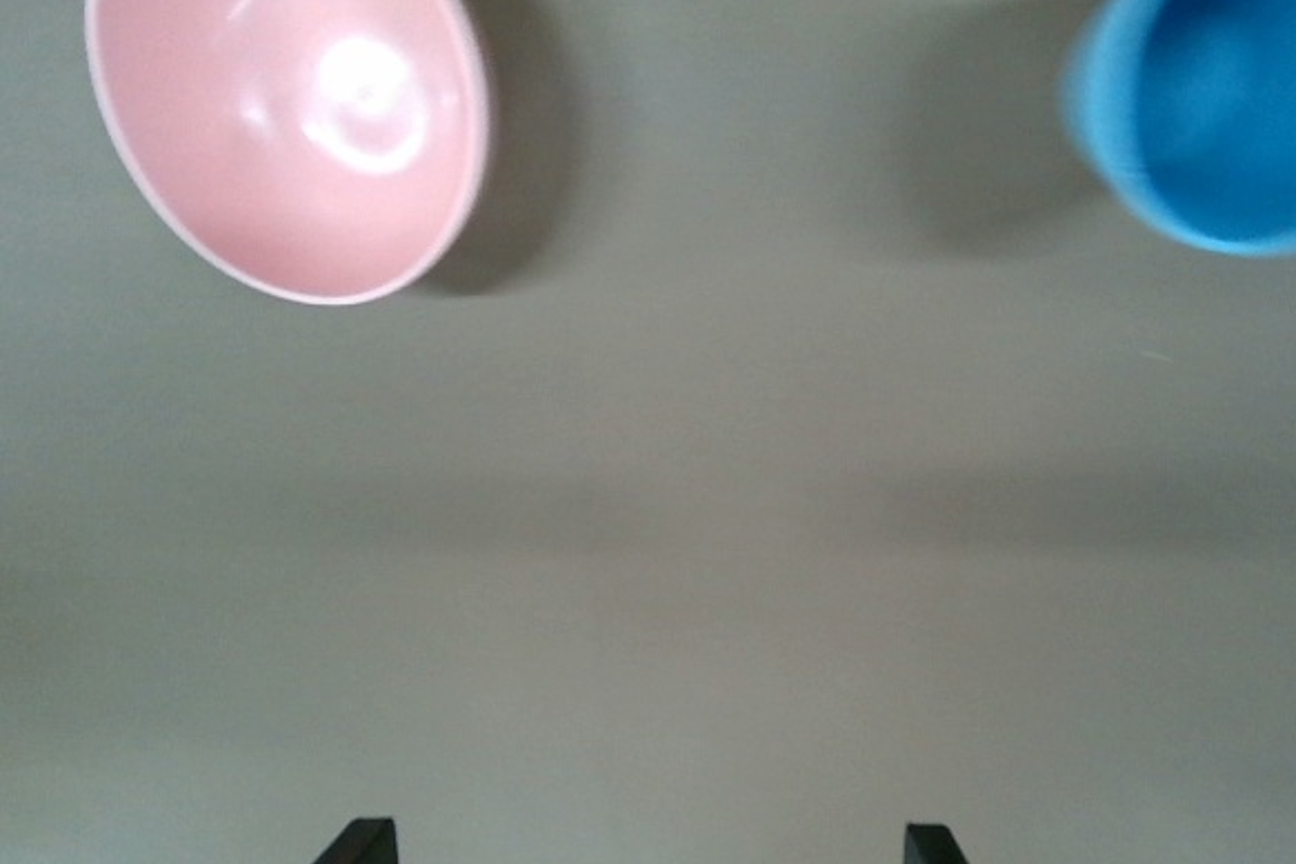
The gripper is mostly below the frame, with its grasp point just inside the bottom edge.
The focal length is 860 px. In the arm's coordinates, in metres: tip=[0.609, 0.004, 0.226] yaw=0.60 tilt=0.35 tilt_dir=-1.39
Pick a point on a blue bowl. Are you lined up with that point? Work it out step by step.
Blue bowl: pixel (1252, 121)
Spot straight below the gripper: (762, 447)
Offset right in the image: about 0.160 m
Offset up in the image: about 0.127 m
Image right, in the arm's axes = (cos(yaw), sin(yaw)) = (cos(0.60), sin(0.60)) = (0.825, 0.565)
Image up, in the arm's axes = (-sin(yaw), cos(yaw)) = (-0.565, 0.825)
Move = offset right * image right + offset up * image up = 0.160 * (0.825, 0.565) + 0.127 * (-0.565, 0.825) = (0.060, 0.195) m
Goal = tip + move = (0.609, 0.004) + (0.060, 0.195) = (0.669, 0.199) m
Length of the move = sqrt(0.060^2 + 0.195^2) = 0.204 m
Lined up (within 0.02 m)? 0.204 >= 0.02, so no
